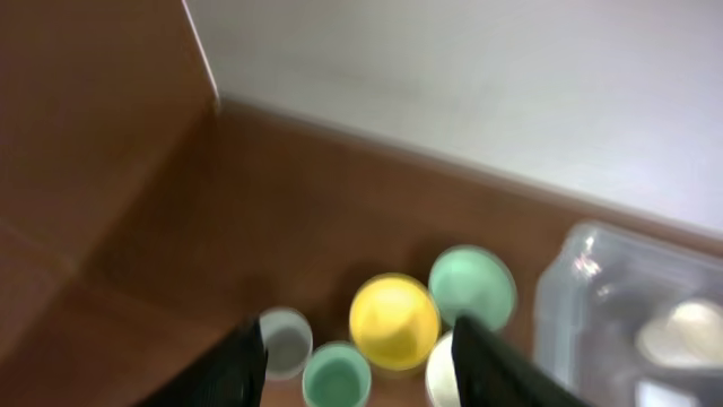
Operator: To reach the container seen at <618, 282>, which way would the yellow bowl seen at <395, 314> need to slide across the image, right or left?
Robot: Right
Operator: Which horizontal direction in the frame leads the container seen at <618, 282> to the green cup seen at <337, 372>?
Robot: Left
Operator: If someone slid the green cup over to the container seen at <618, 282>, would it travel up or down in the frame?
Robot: Up
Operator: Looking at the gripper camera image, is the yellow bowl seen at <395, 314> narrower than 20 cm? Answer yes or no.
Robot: Yes
